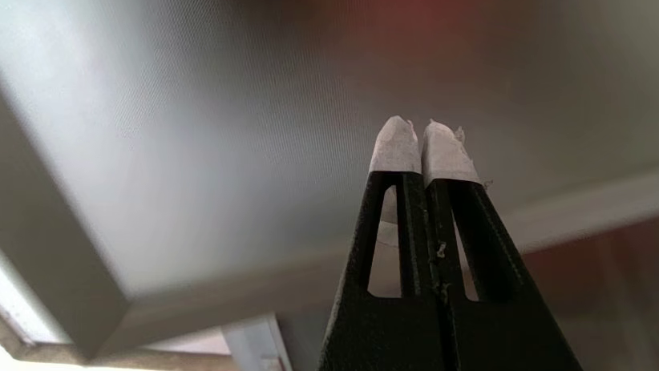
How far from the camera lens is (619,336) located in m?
0.53

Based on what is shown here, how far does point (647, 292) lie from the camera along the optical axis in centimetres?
47.9

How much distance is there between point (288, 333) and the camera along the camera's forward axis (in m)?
0.62

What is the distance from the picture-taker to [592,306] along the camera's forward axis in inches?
19.88

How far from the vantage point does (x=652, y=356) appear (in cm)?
54.6

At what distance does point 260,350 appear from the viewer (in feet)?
2.15

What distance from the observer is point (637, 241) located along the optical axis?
432 millimetres

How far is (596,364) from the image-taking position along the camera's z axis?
57.1cm

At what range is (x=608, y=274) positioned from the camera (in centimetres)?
47.0
